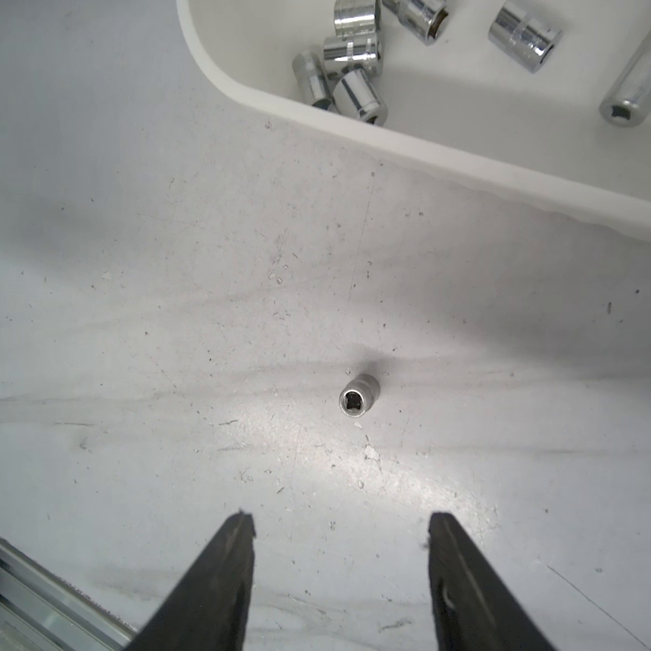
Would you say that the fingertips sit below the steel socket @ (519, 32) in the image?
yes
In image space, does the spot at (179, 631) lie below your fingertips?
yes
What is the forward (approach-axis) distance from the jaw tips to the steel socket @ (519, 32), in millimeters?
130 millimeters
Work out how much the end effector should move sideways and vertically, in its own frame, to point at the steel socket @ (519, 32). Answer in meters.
right: 0.075 meters, up: 0.123 meters
